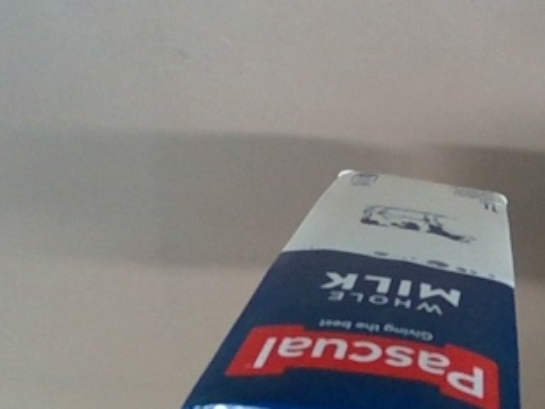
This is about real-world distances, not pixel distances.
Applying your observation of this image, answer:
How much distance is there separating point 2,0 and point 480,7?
10.10 inches

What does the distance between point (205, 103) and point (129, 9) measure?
0.061m

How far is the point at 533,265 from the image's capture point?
394 millimetres

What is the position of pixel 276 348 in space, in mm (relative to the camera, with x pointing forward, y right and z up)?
(138, 1, -29)

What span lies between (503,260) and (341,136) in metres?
0.224

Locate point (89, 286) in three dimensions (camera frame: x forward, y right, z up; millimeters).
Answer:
(470, -117, -55)

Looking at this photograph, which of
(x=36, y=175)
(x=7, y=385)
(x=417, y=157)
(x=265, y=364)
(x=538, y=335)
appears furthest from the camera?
(x=7, y=385)

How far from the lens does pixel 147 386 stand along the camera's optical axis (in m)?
0.494

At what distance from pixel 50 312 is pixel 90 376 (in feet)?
0.178

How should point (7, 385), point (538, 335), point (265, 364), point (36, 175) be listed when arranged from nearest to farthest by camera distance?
1. point (265, 364)
2. point (538, 335)
3. point (36, 175)
4. point (7, 385)

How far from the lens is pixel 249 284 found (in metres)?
0.443

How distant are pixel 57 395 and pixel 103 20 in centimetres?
27.1

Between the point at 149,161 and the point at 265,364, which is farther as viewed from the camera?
the point at 149,161

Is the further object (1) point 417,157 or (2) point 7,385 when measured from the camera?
(2) point 7,385

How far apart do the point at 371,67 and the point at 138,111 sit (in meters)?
0.136

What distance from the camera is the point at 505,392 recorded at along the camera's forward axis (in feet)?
0.409

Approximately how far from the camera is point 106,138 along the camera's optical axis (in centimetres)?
42.6

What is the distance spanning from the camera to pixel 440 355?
134 millimetres

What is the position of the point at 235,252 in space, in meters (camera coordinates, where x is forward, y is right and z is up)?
(0.436, -0.022, -0.031)

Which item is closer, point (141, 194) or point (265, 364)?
point (265, 364)

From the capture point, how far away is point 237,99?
0.398m

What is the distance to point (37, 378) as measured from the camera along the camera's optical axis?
0.511 metres

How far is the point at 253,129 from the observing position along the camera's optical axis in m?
0.403
